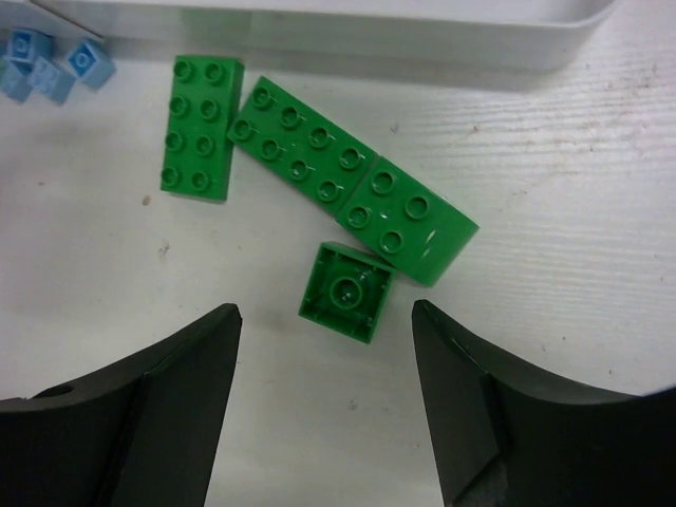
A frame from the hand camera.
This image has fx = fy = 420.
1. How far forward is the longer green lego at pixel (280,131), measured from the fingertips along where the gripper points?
7.5 cm
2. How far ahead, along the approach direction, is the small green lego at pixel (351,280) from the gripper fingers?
1.8 cm
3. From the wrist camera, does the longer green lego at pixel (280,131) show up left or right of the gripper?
left
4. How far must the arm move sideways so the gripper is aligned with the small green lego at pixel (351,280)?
1.0 cm right
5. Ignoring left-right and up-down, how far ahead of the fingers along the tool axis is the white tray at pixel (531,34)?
6.2 cm
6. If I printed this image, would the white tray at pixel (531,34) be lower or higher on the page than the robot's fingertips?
higher
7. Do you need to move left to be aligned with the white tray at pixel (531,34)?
nope
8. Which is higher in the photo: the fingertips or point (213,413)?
the fingertips
